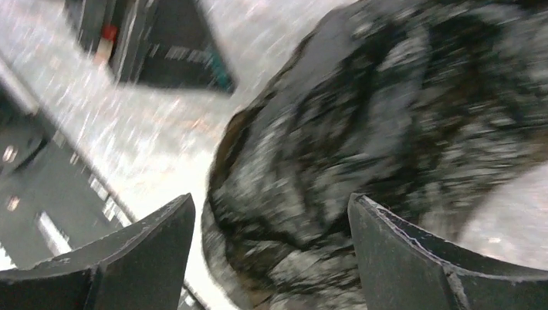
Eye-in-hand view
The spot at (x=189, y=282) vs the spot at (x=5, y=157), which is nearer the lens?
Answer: The spot at (x=189, y=282)
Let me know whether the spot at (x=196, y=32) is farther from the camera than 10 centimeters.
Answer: Yep
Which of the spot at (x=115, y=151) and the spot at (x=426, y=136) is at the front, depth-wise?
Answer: The spot at (x=426, y=136)
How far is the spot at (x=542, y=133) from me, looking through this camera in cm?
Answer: 26.2 centimeters
